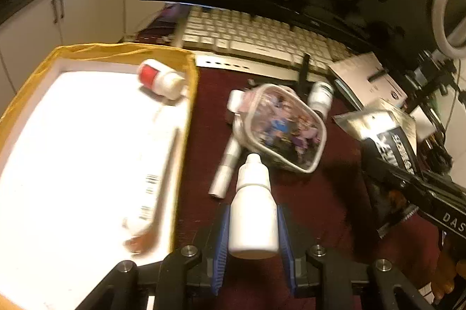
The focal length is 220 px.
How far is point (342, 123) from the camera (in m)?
0.202
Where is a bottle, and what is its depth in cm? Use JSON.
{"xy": [253, 229], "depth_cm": 10.3}
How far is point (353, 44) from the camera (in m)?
0.420
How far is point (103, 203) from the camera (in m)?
0.151
